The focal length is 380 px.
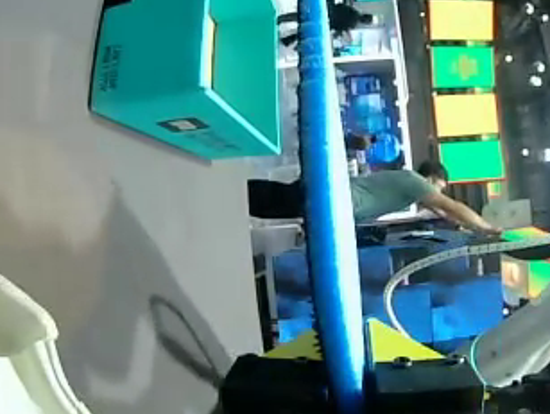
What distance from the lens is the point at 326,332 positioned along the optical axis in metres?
0.07

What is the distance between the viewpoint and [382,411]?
0.07 m

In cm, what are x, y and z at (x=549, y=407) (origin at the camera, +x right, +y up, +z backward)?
(17.7, -14.7, -18.5)

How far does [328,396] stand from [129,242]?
16.54 inches

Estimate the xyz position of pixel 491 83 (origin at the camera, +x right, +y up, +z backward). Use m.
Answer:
(3.901, 2.293, -5.874)

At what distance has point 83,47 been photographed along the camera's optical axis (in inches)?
13.94

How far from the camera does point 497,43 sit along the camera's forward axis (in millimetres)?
5761

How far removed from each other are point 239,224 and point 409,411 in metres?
0.83

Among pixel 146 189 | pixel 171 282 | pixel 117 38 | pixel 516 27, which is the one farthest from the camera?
pixel 516 27

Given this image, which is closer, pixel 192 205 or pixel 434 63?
pixel 192 205

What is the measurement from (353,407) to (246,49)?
73.3 cm

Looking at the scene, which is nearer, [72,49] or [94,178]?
[72,49]

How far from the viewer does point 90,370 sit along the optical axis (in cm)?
33.4

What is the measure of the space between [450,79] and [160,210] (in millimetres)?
6850

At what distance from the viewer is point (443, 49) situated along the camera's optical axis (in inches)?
238.93

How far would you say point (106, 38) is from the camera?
1.218 feet

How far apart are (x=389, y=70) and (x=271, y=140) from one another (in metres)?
6.33

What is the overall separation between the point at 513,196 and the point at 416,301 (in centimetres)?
521.8

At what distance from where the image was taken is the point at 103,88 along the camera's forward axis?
0.37m

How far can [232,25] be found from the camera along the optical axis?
720mm

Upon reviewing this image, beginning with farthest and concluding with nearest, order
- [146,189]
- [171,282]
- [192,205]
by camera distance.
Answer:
[192,205]
[171,282]
[146,189]

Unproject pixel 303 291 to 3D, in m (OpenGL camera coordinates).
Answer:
(0.164, -0.520, -2.311)
